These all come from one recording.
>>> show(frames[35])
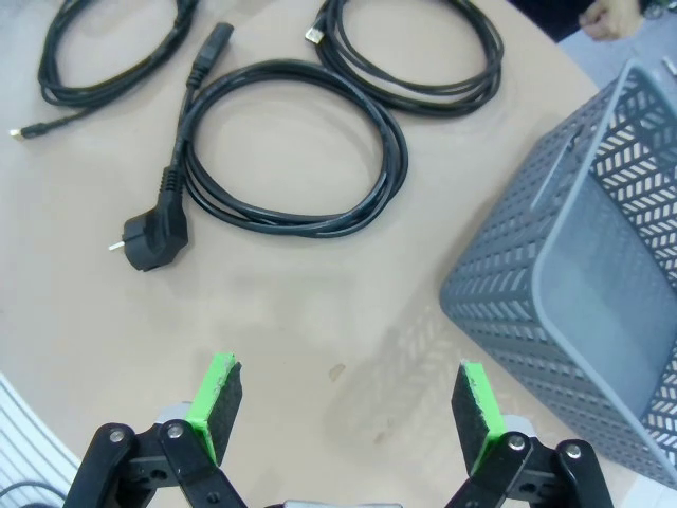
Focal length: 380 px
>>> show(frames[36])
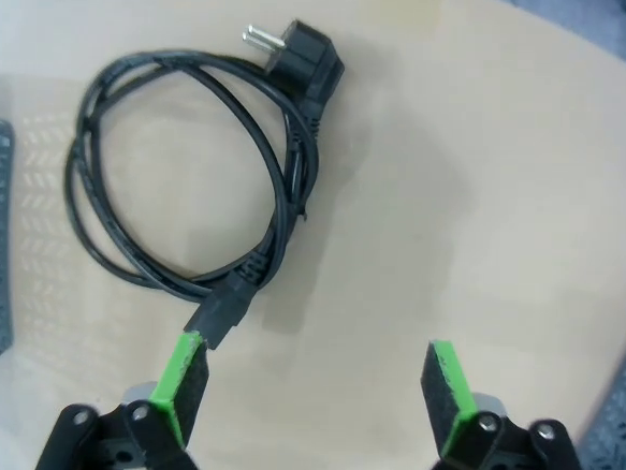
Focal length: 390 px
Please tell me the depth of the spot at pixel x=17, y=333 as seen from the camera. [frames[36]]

Close to 10.3 in.

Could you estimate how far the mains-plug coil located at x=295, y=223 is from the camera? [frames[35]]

The depth is 10.1 in.

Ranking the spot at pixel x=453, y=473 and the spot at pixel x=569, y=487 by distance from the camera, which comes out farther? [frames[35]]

My answer is the spot at pixel x=453, y=473.

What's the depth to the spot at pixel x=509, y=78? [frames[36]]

About 7.7 in.

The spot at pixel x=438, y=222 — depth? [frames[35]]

11.0 in, roughly.

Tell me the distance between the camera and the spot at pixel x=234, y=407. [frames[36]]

I'd estimate 10.0 in.

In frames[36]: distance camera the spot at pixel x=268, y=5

It's roughly 7.8 in from the lens.

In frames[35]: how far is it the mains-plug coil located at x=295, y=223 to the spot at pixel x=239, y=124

roughly 3.5 in

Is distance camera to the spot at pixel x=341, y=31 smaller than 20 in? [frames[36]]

Yes.

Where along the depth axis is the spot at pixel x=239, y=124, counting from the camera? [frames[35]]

10.4 in.

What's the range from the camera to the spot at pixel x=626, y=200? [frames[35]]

Around 11.6 in.

